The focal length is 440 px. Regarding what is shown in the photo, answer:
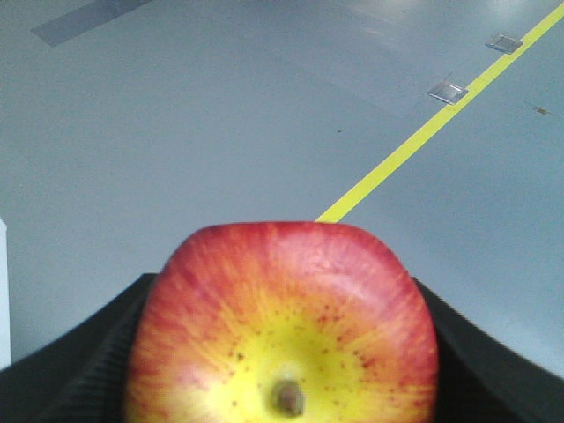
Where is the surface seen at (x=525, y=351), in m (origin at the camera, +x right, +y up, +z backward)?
(0.592, -0.374, -1.068)

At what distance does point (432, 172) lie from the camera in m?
1.454

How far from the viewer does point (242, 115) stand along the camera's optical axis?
5.559 feet

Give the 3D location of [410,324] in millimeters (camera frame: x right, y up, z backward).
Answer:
(26, -26, -89)

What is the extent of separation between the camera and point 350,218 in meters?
1.357

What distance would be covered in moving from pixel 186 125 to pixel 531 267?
4.063 feet

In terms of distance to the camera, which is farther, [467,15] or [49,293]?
[467,15]

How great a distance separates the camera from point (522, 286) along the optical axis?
1.179 meters

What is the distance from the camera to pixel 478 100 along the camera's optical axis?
5.464 feet

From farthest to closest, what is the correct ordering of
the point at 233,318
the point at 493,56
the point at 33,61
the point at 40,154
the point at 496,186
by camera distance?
the point at 33,61
the point at 493,56
the point at 40,154
the point at 496,186
the point at 233,318

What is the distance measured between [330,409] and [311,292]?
0.022 meters

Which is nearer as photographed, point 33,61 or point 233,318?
point 233,318

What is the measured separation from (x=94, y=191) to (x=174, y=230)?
33.9cm

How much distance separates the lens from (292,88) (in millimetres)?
1780

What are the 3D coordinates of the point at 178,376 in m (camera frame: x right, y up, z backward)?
(-0.019, -0.033, -0.081)

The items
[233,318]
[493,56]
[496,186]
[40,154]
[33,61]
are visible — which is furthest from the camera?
[33,61]

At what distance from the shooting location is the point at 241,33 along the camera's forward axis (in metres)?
2.062

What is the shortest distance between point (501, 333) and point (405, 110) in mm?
873

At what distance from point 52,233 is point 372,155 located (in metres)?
1.072

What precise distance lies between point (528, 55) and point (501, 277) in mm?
1110

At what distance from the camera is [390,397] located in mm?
85

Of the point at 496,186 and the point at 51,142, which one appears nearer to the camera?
the point at 496,186

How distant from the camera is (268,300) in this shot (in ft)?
0.288
